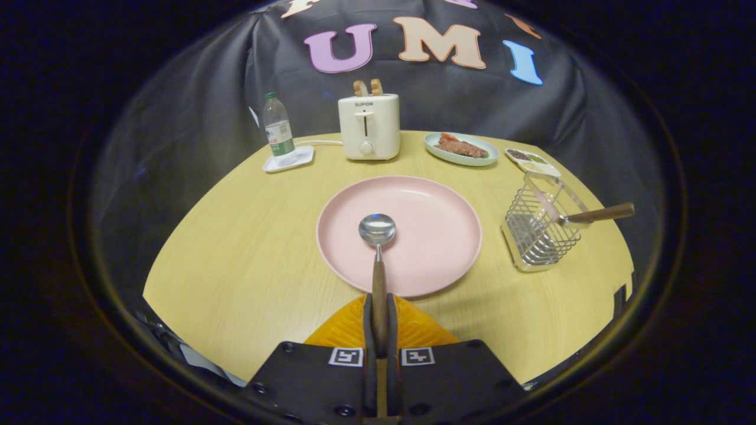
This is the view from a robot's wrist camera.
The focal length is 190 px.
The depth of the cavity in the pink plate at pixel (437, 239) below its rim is 2.4 cm.
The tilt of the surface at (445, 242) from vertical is 87°.
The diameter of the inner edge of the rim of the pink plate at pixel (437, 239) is 20.0 cm.
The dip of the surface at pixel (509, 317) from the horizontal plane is 0°.
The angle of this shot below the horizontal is 43°.
